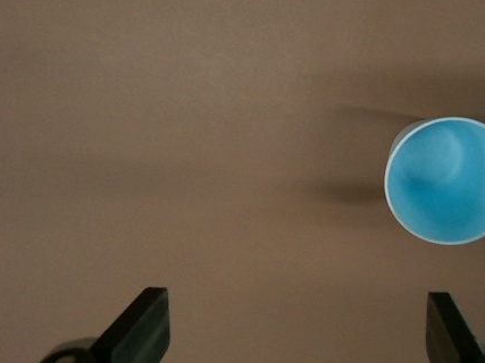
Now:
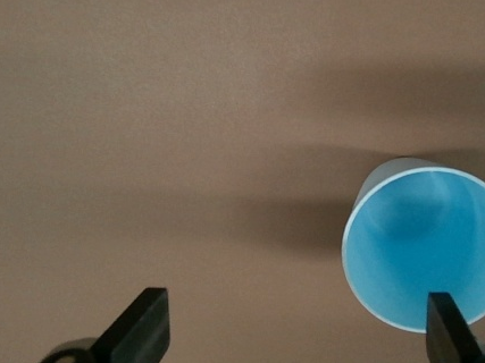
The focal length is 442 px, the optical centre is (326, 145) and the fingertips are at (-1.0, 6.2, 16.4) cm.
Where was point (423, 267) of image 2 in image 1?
[442, 206]
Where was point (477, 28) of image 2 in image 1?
out of view
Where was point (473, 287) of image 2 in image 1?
[481, 215]
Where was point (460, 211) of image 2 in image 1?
[472, 162]
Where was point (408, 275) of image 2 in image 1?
[431, 212]
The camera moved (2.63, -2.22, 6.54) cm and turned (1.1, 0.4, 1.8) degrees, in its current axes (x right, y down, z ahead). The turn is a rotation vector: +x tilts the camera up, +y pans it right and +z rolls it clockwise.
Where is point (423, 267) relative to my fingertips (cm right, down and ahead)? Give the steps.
Same point in image 1: (442, 206)
Lens distortion: small
Corrected for the turn = (442, 206) rotated by (-1.1, -0.4, -1.8) degrees = (441, 211)
Parallax in y = 211 - 267 = -56 px
Pixels from centre = 211 - 145 = 66 px
Depth = (focal length * move down - pixels from centre * move ahead) / parallax = (442 * (-2.22) - 66 * 6.54) / (-56) = (-981.24 - 431.64) / (-56) = -1412.88 / (-56) = 25.2 cm
Right of the camera = (x - centre x) * depth / focal length = (423 - 326) * 25.2 / 442 = 5.5 cm
Down from the camera = (y - centre y) * depth / focal length = (267 - 145) * 25.2 / 442 = 7.0 cm
Offset = (right, down, depth) - fingertips = (5.5, 7.0, 25.2) - (-1.0, 6.2, 16.4) = (6.5, 0.8, 8.8) cm
Between the fingers? no
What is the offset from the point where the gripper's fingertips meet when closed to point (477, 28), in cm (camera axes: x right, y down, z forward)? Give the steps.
Same point in image 1: out of view, so can't triangulate
Depth by eye: about 25.7 cm
Right of the camera = (x - centre x) * depth / focal length = (477 - 326) * 25.7 / 442 = 8.8 cm
Down from the camera = (y - centre y) * depth / focal length = (28 - 145) * 25.7 / 442 = -6.8 cm
Offset = (right, down, depth) - fingertips = (8.8, -6.8, 25.7) - (-1.0, 6.2, 16.4) = (9.8, -13.0, 9.3) cm
Between the fingers? no
